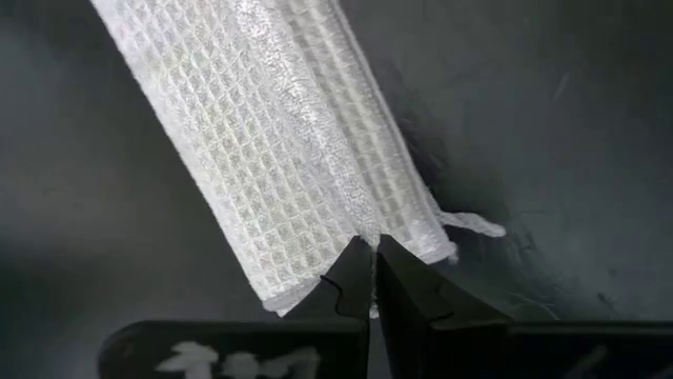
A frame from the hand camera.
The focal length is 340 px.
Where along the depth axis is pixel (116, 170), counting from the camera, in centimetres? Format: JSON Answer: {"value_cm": 17.2}
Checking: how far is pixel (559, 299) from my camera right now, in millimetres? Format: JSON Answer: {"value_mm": 150}
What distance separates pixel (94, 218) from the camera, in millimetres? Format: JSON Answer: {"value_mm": 178}
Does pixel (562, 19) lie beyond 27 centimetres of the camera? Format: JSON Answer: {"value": false}
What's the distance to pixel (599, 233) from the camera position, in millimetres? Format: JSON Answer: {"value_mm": 143}
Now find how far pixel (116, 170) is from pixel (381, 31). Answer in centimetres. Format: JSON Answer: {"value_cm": 14.5}
